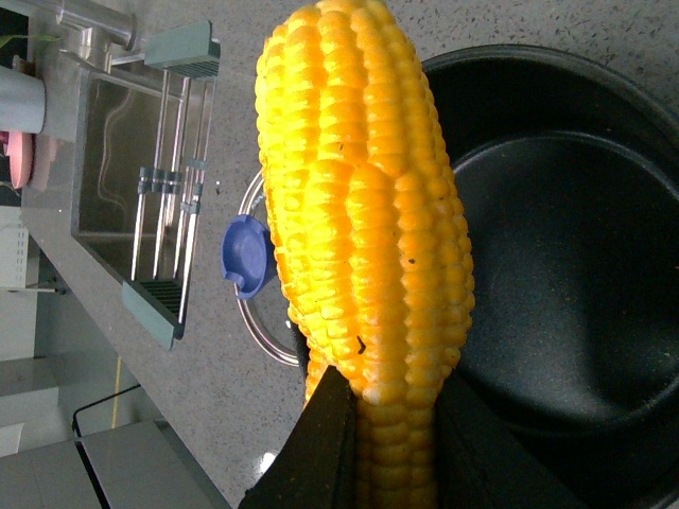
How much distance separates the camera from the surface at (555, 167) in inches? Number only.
7.7
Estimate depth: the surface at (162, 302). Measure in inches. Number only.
22.1
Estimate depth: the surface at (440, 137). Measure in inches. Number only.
3.5
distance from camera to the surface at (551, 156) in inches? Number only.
7.7
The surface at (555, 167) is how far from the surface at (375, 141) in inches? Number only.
5.9
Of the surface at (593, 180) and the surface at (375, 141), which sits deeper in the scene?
surface at (593, 180)
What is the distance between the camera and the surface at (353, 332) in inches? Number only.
3.1
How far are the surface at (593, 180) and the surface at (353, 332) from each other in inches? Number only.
6.3
